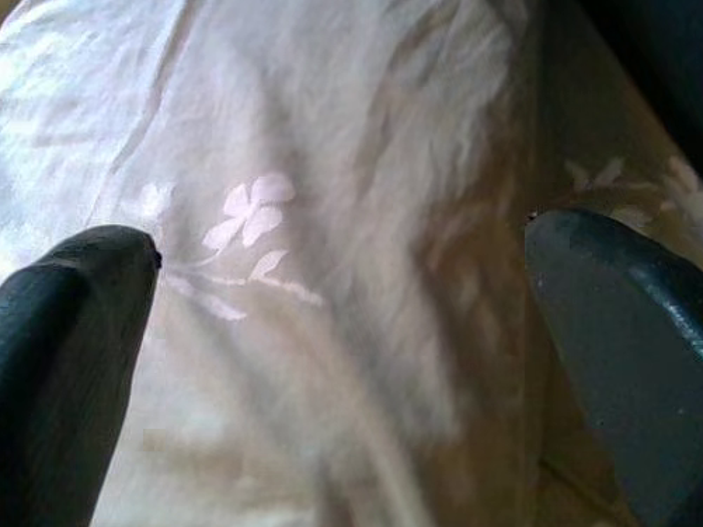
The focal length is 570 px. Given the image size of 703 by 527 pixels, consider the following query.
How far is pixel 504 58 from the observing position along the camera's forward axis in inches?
10.60

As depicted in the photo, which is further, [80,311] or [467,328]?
[467,328]

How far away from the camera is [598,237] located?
83 millimetres

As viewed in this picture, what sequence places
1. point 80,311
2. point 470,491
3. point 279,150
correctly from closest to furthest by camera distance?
point 80,311, point 470,491, point 279,150

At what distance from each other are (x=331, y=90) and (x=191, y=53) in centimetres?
8.6

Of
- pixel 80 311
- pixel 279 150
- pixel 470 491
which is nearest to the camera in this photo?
pixel 80 311

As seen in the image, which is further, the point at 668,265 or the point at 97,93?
the point at 97,93

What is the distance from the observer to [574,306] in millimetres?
89

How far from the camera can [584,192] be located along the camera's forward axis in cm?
37.0

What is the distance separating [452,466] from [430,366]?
32mm

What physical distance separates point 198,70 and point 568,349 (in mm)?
248

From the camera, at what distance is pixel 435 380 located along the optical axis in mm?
189

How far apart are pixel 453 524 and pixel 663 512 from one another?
4.30 inches

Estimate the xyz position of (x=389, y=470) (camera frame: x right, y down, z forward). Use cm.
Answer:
(1.2, 6.3, 17.4)

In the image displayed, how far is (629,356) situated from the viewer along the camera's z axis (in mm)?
75

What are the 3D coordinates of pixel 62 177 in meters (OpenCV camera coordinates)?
(-0.139, -0.041, 0.267)

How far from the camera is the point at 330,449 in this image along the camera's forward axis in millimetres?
179

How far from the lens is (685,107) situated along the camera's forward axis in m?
0.355

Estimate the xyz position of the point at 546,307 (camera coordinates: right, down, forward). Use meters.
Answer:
(0.034, 0.008, 0.100)

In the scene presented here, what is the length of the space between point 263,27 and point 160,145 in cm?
8.5

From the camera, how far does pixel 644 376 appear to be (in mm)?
72

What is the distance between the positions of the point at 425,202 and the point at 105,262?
0.522 feet

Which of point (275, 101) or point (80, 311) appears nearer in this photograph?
point (80, 311)
